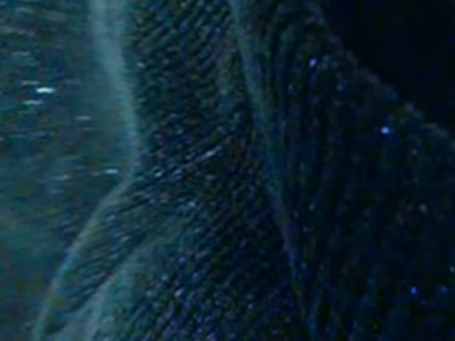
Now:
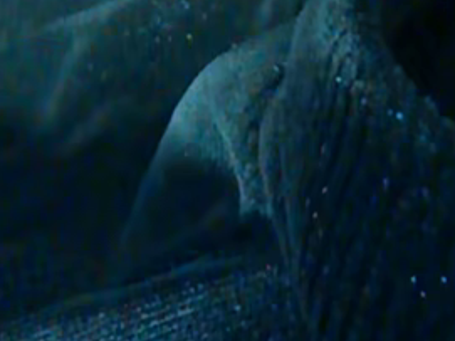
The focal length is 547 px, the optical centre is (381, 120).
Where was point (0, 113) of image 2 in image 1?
out of view
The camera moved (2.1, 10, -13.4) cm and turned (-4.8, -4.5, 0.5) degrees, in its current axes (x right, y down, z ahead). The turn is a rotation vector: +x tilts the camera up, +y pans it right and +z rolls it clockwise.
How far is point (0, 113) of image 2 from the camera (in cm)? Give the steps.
Match in image 1: out of view, so can't triangulate
Depth ≈ 41.1 cm
